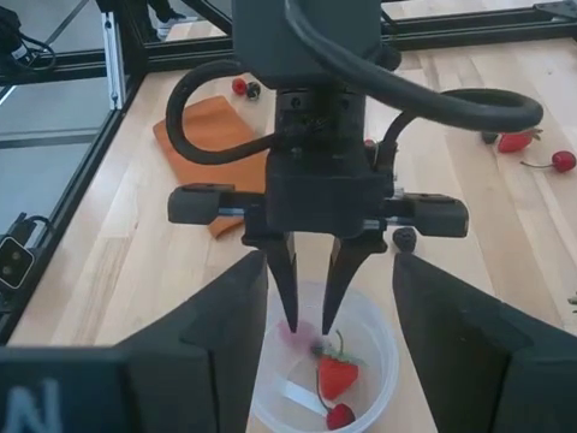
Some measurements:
Measuring x from the photo's centre, increasing to the right, is the strawberry at <513, 142>'s horizontal error positive or negative?
positive
Would a gripper nudging the strawberry at <513, 142> straight to the image's vertical midline push it right or left?
left
